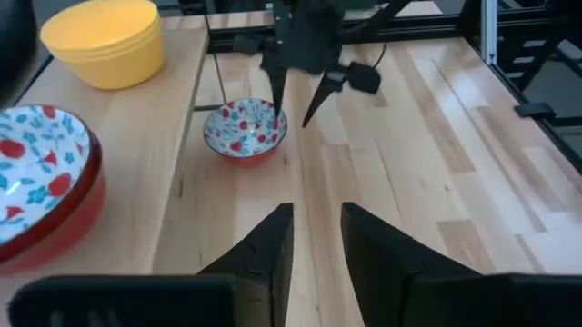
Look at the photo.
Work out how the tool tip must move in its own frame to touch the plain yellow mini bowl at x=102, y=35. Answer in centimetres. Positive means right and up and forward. (-20.4, 7.9, 22.5)
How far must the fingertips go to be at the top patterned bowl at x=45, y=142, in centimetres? 22.4
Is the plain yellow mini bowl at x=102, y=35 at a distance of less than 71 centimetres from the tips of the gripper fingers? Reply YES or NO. YES
